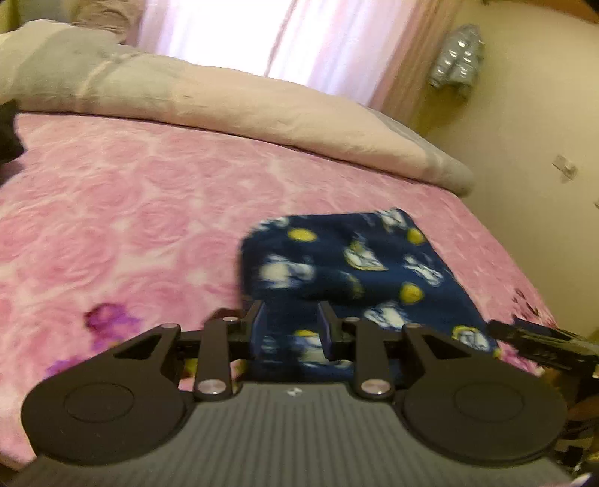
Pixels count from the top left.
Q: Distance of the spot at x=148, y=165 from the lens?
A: about 0.47 meters
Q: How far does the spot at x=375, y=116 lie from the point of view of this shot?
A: about 1.21 meters
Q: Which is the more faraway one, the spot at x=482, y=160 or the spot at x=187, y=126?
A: the spot at x=482, y=160
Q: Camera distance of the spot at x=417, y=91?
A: about 1.85 meters
